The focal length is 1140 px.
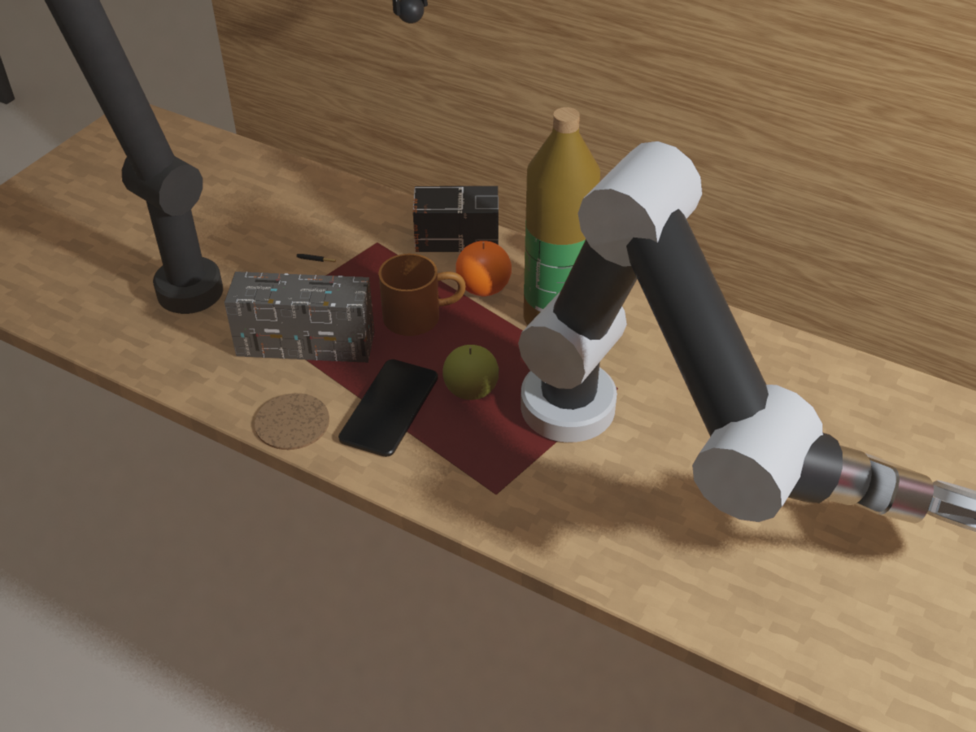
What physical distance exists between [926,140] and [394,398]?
2.578 ft

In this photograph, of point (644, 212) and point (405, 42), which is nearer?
point (644, 212)

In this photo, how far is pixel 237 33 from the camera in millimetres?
2045

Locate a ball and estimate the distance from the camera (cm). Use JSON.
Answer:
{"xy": [411, 10], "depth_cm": 162.8}

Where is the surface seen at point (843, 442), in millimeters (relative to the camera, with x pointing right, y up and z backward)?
(426, -92, -1362)

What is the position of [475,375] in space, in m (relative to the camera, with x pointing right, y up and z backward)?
(-0.015, -0.011, -1.368)

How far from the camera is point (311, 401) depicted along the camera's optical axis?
140.7cm

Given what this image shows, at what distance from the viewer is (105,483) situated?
225.0cm

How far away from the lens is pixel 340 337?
1.430 metres

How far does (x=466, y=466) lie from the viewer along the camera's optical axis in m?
1.336

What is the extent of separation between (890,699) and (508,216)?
1109mm

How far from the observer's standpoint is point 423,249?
5.300 ft

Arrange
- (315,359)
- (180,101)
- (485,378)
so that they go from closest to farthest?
(485,378), (315,359), (180,101)

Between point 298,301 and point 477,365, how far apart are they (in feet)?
0.777

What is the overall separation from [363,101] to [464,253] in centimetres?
59.7

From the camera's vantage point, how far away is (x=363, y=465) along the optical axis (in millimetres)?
1339

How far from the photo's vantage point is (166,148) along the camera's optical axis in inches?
54.14
